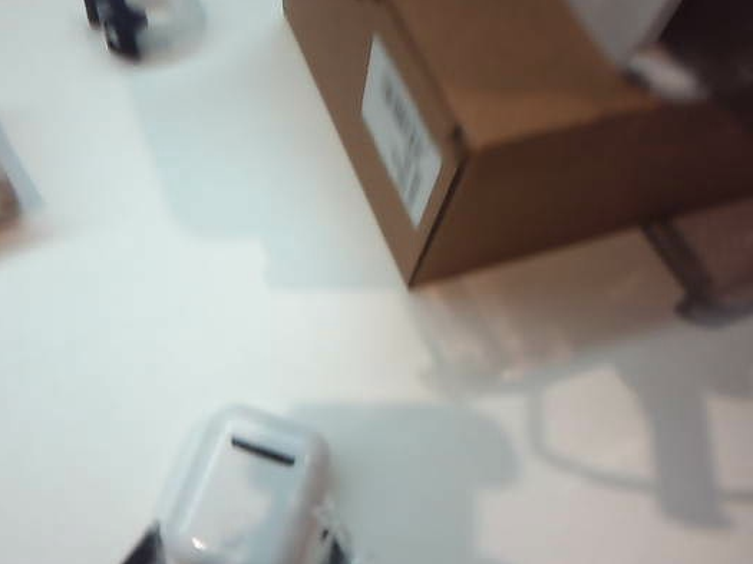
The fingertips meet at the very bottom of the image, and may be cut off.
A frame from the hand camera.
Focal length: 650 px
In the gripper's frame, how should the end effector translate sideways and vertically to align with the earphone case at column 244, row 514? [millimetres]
12 to the left, 85 down
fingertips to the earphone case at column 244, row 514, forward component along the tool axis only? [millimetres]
86
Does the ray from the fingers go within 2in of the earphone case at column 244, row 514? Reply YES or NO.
NO
